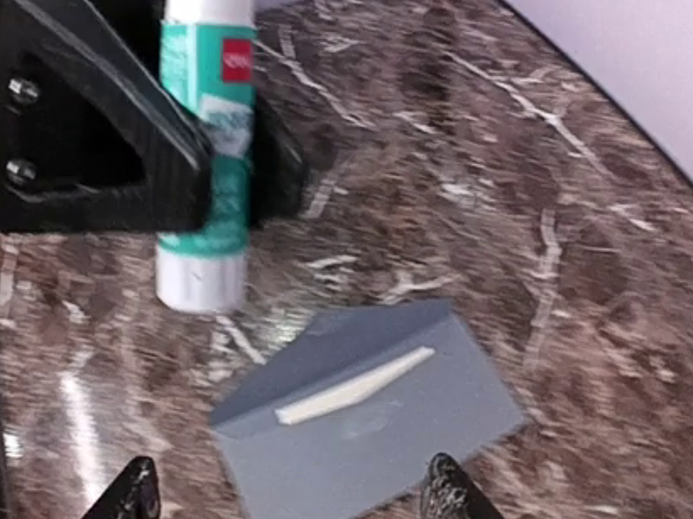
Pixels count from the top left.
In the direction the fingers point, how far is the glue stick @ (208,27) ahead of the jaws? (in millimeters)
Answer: 54 millimeters
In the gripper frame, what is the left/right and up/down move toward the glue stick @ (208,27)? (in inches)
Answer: 0.7 inches to the left, 2.7 inches up
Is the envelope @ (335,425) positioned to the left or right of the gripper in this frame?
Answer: right
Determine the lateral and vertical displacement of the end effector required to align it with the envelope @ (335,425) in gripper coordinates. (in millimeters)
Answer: 34 millimeters to the right, 249 millimeters down
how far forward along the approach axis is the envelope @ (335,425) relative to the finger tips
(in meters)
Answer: 0.232 meters
